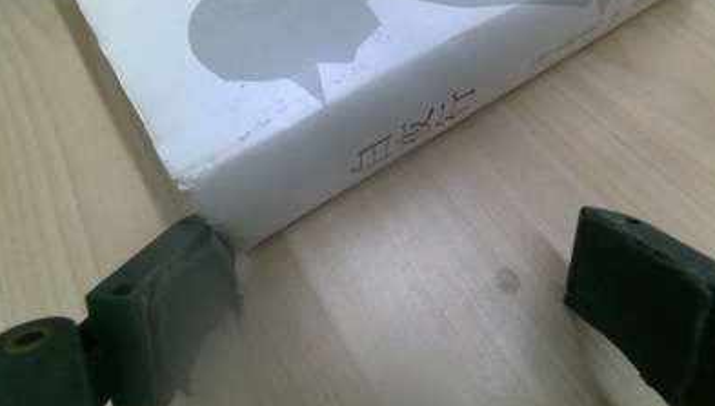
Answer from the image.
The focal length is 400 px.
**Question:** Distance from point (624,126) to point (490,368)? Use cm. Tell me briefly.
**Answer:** Close to 8.8 cm.

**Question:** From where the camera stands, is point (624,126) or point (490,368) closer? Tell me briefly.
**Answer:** The nearer one is point (490,368).

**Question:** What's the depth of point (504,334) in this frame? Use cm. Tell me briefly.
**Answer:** The camera is 9.3 cm from point (504,334).

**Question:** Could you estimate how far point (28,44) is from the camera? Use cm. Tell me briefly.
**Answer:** 14.6 cm from the camera.

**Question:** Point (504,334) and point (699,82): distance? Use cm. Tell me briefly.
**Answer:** Straight line: 11.3 cm.

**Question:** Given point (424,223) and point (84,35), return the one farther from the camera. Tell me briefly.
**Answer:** Looks like point (84,35).

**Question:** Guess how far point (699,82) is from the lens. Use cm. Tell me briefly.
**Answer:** It's roughly 12.9 cm from the lens.

